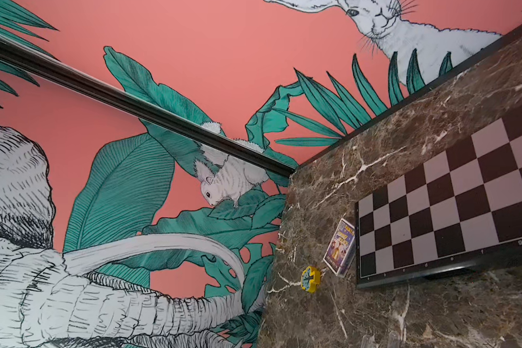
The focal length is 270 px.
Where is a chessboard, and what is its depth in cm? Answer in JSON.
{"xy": [510, 199], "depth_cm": 26.2}
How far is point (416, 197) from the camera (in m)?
0.362
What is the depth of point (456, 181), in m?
0.317
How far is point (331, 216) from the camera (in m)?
0.587
